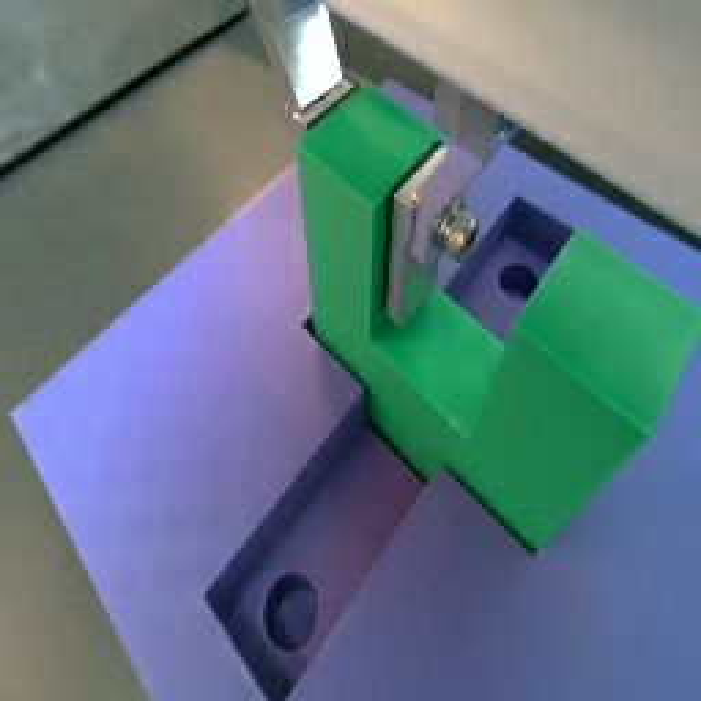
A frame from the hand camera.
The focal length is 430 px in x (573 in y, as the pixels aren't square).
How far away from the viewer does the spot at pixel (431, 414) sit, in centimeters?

14.1 cm

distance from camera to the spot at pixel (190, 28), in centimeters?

39.0 cm

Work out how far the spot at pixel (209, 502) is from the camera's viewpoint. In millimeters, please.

144 mm

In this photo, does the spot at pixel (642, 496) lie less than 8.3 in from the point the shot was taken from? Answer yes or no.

yes

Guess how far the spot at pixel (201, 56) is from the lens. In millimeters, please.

387 mm

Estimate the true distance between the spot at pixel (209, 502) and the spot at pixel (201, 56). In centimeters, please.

35.2 cm

